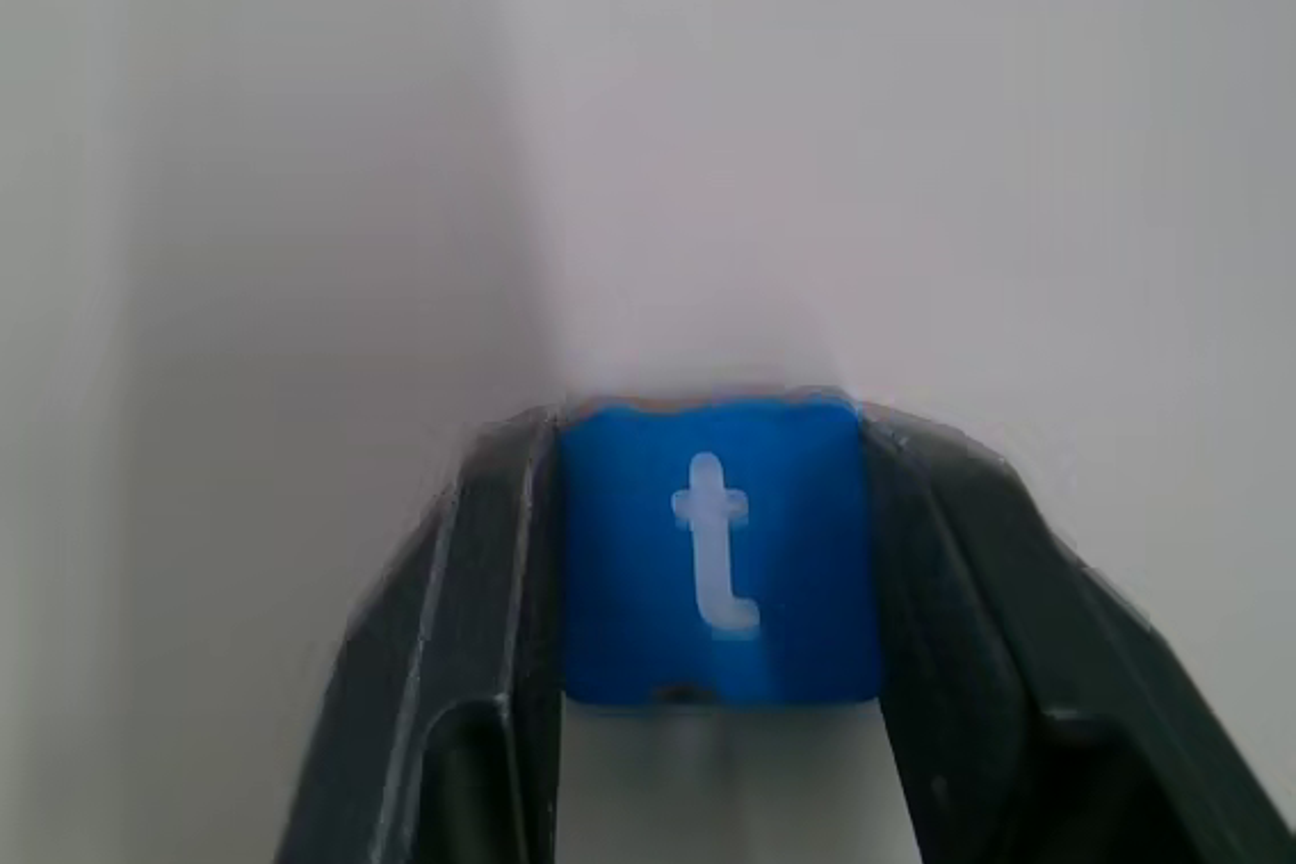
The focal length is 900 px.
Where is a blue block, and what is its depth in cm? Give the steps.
Pixel: (715, 516)
Endpoints: (713, 405), (723, 701)
Apparent size = √((723 − 713)² + (701 − 405)²) = 296 px
Physical size ≈ 3.1 cm
Distance from the camera = focal length × physical size / apparent size = 900 × 3.1 / 296 = 9.4 cm
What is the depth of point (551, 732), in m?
0.077
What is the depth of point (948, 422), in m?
0.097
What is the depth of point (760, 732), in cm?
8.8
